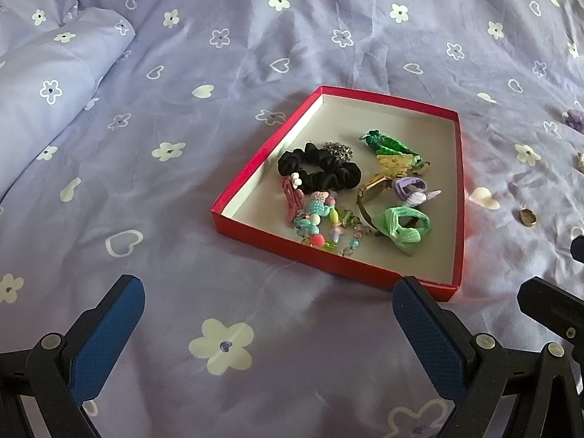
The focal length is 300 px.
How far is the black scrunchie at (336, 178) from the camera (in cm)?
30.4
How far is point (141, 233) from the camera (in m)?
0.261
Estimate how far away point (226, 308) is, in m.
0.200
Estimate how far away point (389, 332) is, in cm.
16.9
